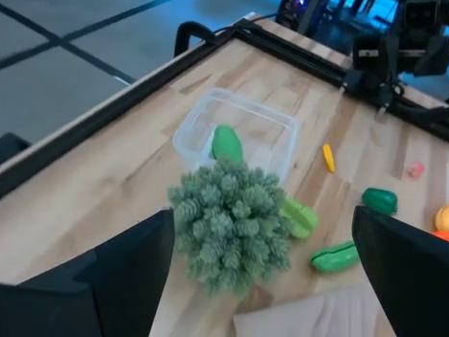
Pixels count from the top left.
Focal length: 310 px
What is the vertical displacement of the green pod located at (333, 258) from the gripper axis in the gripper frame? -> That's 7.9 inches down, gripper frame.
Give the lateral move that would center the gripper on the green pod located at (333, 258). -> Close to 4.8 inches right.
What's the remaining forward stroke to the green pod located at (333, 258)? -> I'd say 10.0 inches.
